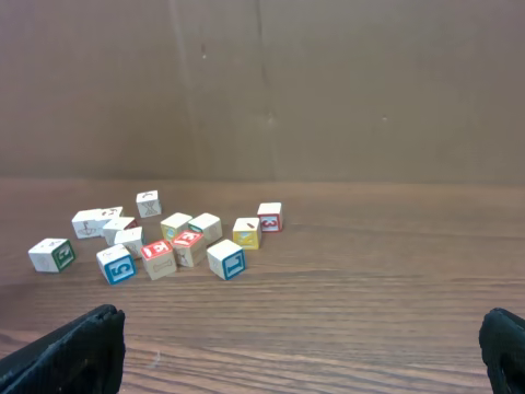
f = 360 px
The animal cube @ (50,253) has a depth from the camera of 42.1 centimeters.
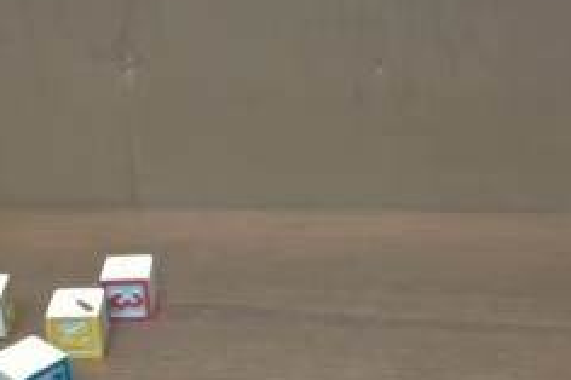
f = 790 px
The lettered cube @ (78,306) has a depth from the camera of 44.9 centimeters.
